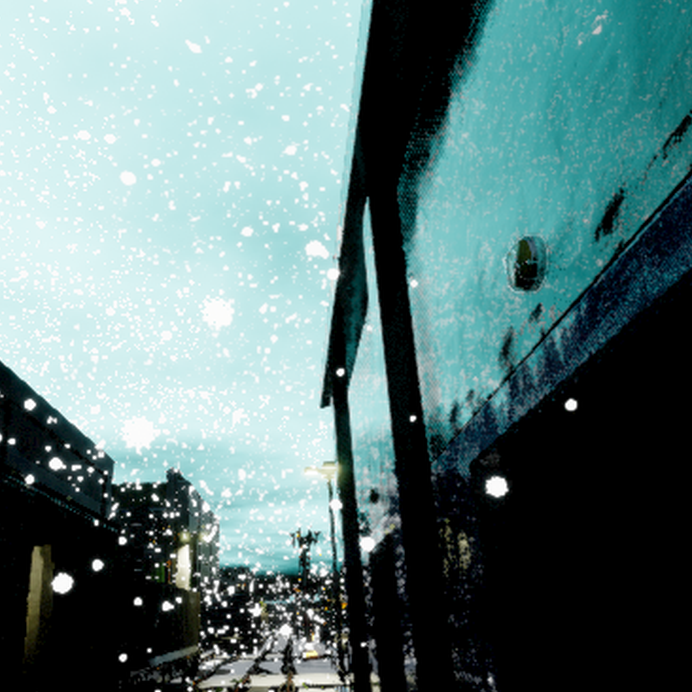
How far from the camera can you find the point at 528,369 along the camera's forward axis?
5.62 meters

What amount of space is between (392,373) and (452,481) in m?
2.35

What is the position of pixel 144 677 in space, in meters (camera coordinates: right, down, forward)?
(-5.94, 9.86, 16.33)

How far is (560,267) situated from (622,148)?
3.38 feet

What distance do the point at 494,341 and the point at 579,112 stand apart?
233cm

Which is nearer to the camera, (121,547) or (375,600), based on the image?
(121,547)

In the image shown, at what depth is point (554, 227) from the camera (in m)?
5.13

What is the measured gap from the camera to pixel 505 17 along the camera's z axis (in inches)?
242

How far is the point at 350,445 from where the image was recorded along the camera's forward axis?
771 inches

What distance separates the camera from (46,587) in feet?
47.4

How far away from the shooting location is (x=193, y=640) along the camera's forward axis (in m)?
25.7

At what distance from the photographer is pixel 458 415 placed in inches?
305

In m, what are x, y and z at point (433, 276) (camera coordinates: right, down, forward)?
(1.16, -0.91, 8.84)

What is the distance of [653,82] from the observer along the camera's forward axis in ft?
12.8

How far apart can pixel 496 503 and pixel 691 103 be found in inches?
182

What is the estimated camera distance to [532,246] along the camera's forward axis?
5.28 meters

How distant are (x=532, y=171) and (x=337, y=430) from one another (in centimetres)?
1494

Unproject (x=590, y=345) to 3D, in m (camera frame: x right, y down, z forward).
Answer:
(1.67, 0.02, 4.56)

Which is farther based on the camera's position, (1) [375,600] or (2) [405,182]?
(1) [375,600]

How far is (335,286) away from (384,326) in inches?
163

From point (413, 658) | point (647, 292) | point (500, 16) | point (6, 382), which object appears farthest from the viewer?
point (6, 382)

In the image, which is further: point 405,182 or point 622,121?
point 405,182

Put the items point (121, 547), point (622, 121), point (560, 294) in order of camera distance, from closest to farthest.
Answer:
point (622, 121)
point (560, 294)
point (121, 547)
